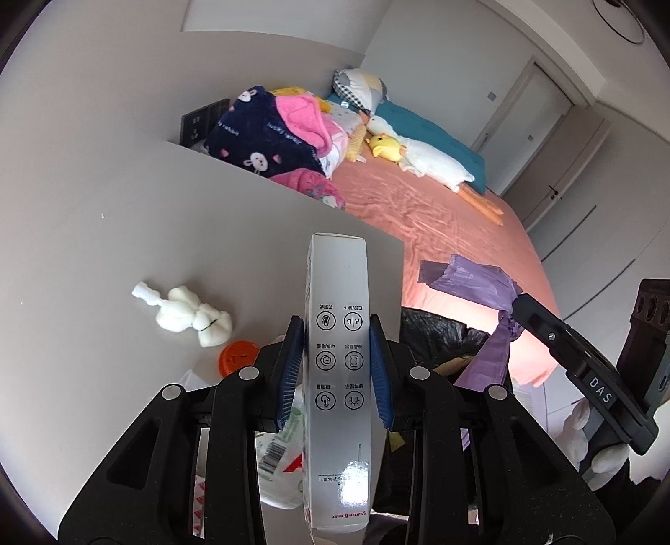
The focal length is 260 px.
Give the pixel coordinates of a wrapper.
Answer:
(201,499)

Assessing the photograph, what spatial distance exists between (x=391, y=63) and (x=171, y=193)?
2.757 meters

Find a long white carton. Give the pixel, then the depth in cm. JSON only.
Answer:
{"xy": [339, 377], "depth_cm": 9.8}

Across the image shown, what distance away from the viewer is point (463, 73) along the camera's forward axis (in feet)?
6.244

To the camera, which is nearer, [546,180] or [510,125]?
[546,180]

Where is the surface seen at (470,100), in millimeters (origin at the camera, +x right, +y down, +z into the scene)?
(1484, -1829, 2114)

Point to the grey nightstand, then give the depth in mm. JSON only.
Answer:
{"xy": [209, 235], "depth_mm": 296}

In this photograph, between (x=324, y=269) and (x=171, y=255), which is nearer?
(x=324, y=269)

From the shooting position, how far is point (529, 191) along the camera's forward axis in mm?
2314

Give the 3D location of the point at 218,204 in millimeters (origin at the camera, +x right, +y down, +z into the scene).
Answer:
(-166, -88, 332)

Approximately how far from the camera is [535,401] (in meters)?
1.356

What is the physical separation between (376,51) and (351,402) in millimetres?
2957

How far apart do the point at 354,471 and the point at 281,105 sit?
0.600 meters

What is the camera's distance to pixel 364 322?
108 millimetres

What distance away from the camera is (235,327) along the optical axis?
242 millimetres

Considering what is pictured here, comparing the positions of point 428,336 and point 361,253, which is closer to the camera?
point 361,253

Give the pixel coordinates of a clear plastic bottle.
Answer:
[280, 457]

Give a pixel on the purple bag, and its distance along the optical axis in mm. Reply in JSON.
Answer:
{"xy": [473, 281], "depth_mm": 137}

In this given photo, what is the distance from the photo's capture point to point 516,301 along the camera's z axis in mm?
151

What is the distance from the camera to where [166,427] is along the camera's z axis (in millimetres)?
48

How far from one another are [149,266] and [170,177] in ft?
0.563

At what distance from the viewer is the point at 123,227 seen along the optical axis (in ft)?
0.805

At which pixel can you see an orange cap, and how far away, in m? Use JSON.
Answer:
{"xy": [238, 356], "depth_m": 0.197}
